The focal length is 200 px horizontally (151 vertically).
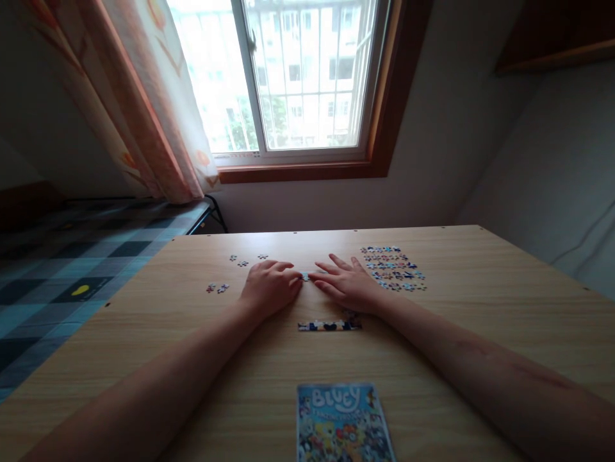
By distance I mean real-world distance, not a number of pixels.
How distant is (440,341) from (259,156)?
121.8 centimetres

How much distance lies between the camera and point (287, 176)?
1.13 m

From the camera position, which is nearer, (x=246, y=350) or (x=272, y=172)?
(x=246, y=350)

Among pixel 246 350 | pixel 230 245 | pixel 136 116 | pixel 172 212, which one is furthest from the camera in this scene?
pixel 172 212

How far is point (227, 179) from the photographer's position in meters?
1.11

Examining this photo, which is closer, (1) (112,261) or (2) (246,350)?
(2) (246,350)

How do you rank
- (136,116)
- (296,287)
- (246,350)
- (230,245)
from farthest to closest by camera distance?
(136,116) > (230,245) > (296,287) > (246,350)

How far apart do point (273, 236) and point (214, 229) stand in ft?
2.51

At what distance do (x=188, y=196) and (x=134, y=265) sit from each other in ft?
1.74

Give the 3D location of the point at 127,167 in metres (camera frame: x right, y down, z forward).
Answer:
(-0.866, -0.407, 0.943)

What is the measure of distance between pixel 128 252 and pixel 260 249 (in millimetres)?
549

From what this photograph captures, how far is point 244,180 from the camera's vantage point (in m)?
1.12

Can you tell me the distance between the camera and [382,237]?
0.57 meters

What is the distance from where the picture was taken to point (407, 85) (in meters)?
0.87

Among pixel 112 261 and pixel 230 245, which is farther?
pixel 112 261

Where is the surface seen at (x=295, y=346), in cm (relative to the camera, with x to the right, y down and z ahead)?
(-1.8, 22.6, 29.8)

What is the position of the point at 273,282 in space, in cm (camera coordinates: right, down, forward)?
(-5.6, 11.4, 33.8)

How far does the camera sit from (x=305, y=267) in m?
0.46

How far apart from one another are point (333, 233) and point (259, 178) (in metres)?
0.74

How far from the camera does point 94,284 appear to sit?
1.844 ft

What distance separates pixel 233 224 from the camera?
1.26 meters

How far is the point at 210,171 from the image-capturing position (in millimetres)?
1069

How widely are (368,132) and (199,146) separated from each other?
0.87 metres
